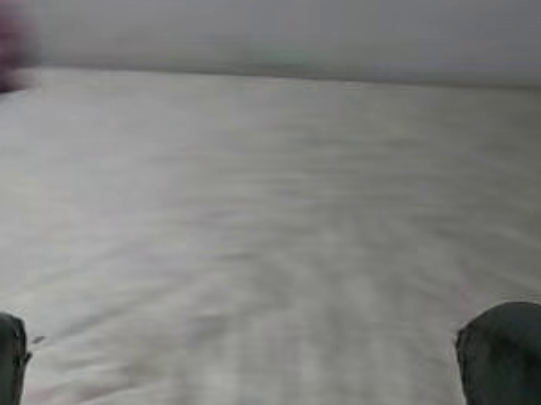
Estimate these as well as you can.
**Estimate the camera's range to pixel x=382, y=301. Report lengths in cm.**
77.3 centimeters

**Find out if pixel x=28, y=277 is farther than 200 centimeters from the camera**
no

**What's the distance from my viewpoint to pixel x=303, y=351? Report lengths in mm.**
690 millimeters

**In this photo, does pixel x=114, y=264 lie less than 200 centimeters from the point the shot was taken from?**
yes

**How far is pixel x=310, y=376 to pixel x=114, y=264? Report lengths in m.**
0.265 meters

